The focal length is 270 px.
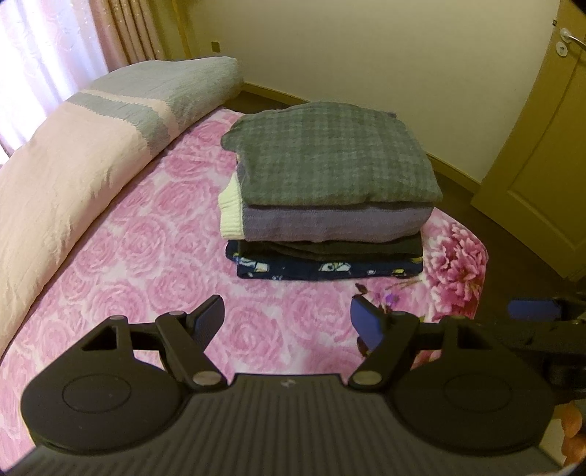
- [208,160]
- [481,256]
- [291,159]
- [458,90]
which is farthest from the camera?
[458,90]

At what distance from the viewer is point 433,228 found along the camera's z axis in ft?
1.591

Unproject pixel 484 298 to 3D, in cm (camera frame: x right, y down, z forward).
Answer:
(85.1, 27.6, 92.8)

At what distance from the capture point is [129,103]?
60.1 centimetres

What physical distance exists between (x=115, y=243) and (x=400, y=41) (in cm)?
130.4

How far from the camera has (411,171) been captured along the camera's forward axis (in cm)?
31.6

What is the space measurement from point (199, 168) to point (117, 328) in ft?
1.881

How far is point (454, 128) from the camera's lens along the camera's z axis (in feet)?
3.487

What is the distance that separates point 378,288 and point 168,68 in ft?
2.861

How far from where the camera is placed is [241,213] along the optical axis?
13.44 inches

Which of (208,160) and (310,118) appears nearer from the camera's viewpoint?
(310,118)

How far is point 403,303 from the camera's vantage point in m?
0.412

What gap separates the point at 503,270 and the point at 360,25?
1325 millimetres

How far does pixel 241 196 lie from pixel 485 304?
3.697ft

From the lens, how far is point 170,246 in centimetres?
49.9

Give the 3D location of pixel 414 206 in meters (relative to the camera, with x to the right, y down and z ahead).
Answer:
(0.169, -0.037, 0.333)

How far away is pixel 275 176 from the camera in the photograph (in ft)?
1.106

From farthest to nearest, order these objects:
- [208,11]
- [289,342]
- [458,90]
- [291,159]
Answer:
[208,11] → [458,90] → [289,342] → [291,159]

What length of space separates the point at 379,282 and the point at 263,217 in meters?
0.232

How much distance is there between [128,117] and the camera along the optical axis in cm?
56.5

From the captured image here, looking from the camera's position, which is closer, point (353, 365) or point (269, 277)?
point (353, 365)

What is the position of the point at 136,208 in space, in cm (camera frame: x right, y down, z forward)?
(-34.6, -5.8, 55.6)

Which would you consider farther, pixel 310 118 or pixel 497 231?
pixel 497 231
